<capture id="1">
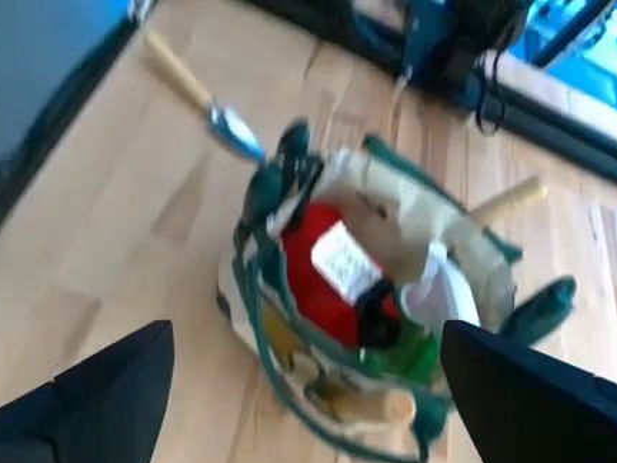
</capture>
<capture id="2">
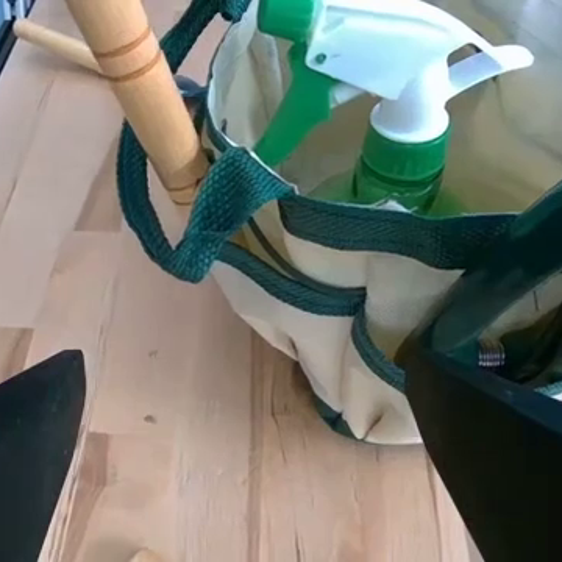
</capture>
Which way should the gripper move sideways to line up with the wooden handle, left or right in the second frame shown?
left
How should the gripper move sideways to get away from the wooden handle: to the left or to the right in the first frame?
right
